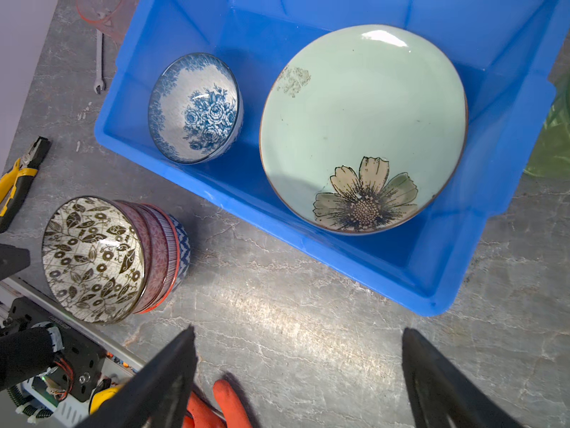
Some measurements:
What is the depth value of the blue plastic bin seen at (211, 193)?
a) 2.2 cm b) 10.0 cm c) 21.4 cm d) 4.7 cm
c
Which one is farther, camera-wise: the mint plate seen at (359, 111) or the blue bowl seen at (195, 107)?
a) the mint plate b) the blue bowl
b
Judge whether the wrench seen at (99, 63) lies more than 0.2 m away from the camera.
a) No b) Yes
b
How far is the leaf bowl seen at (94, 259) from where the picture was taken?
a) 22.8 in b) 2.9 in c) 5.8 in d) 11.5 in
d
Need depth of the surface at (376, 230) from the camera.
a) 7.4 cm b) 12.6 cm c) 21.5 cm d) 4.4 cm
c
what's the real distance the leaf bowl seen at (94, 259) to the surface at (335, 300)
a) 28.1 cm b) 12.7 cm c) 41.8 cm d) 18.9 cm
a
